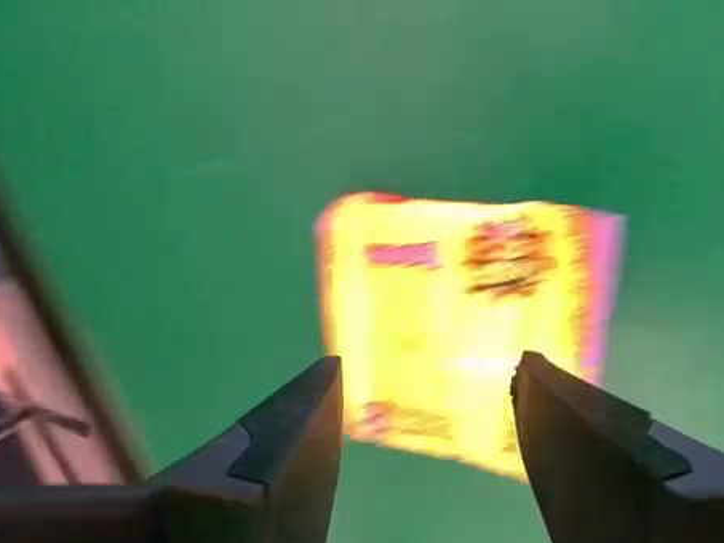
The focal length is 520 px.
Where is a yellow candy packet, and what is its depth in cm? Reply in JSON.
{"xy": [462, 285], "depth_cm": 14.2}
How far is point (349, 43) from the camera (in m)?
0.137
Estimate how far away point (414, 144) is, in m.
0.140
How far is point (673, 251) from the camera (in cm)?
12.9
